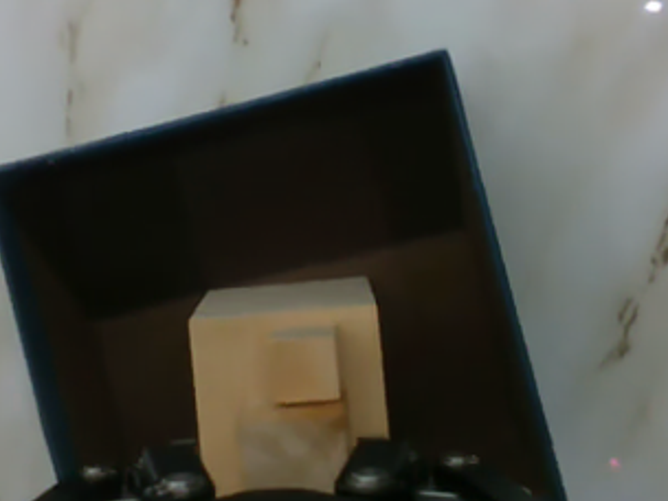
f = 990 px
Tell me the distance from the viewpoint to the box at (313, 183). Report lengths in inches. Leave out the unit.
14.2

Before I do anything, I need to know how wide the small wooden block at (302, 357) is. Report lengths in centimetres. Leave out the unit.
2.1

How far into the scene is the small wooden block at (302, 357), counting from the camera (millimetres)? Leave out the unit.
287

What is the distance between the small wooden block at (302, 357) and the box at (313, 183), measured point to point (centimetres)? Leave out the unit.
9.0

